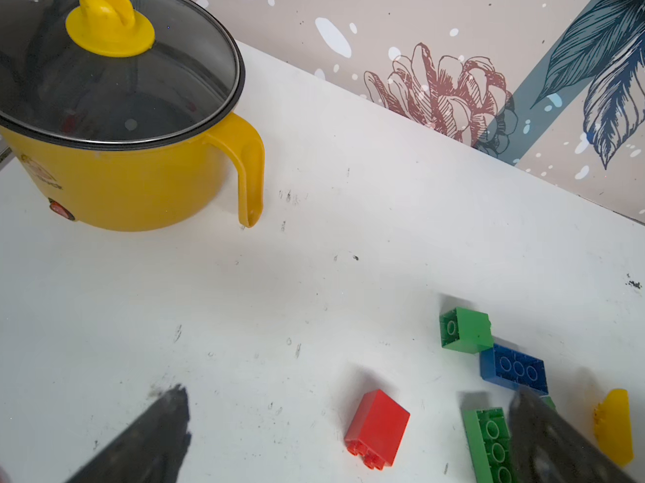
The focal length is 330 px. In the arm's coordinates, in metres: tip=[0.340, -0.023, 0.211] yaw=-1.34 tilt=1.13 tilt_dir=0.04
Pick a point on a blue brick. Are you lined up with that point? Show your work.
Blue brick: pixel (510, 368)
Going straight down, the gripper lands at: (251, 444)
Offset right in the picture: about 0.240 m
Offset up in the picture: about 0.062 m
Picture right, in the arm's axes = (cos(yaw), sin(yaw)) = (cos(-1.34), sin(-1.34)) = (0.229, -0.973)
Picture up, in the arm's axes = (-sin(yaw), cos(yaw)) = (0.973, 0.229)
Move = offset right * picture right + offset up * picture up = 0.240 * (0.229, -0.973) + 0.062 * (0.973, 0.229) = (0.115, -0.219) m
Target = tip + move = (0.340, -0.023) + (0.115, -0.219) = (0.455, -0.242) m
Length of the move = sqrt(0.115^2 + (-0.219)^2) = 0.247 m
Lined up (within 0.02 m)? 0.247 >= 0.02, so no
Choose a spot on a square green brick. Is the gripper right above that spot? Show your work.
Square green brick: pixel (464, 325)
Going straight down, the gripper lands at: (251, 444)
Offset right in the picture: about 0.185 m
Offset up in the picture: about 0.092 m
Picture right, in the arm's axes = (cos(yaw), sin(yaw)) = (cos(-1.34), sin(-1.34)) = (0.229, -0.973)
Picture up, in the arm's axes = (-sin(yaw), cos(yaw)) = (0.973, 0.229)
Move = offset right * picture right + offset up * picture up = 0.185 * (0.229, -0.973) + 0.092 * (0.973, 0.229) = (0.132, -0.159) m
Target = tip + move = (0.340, -0.023) + (0.132, -0.159) = (0.472, -0.182) m
Length of the move = sqrt(0.132^2 + (-0.159)^2) = 0.207 m
Lined up (within 0.02 m)? 0.207 >= 0.02, so no
